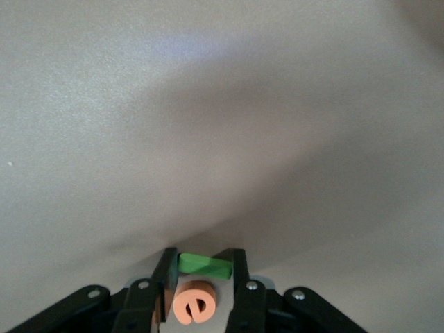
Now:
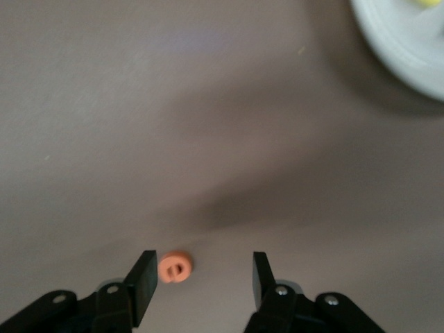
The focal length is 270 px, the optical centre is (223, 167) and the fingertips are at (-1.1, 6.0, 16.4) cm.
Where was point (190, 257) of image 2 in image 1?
[213, 290]
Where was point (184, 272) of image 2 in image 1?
[207, 310]
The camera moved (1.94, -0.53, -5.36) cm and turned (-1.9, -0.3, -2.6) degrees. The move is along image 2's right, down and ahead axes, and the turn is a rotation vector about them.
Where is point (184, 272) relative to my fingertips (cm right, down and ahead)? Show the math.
In image 1: (207, 310)
Lens distortion: small
Corrected for the turn = (207, 310) rotated by (1.9, 0.3, 2.6) degrees = (203, 298)
Disparity in y = 298 - 272 = 26 px
Pixels from centre = 298 - 167 = 131 px
Depth = (focal length * move down - pixels from centre * move ahead) / disparity = (270 * (-0.53) - 131 * (-5.36)) / 26 = (-143.1 - (-702.16)) / 26 = 559.06 / 26 = 21.5 cm
Right of the camera = (x - centre x) * depth / focal length = (184 - 223) * 21.5 / 270 = -3.1 cm
Down from the camera = (y - centre y) * depth / focal length = (272 - 167) * 21.5 / 270 = 8.4 cm
Offset = (right, down, depth) - fingertips = (-3.1, 8.4, 21.5) - (-1.1, 6.0, 16.4) = (-2.0, 2.4, 5.1) cm
Between the fingers? no
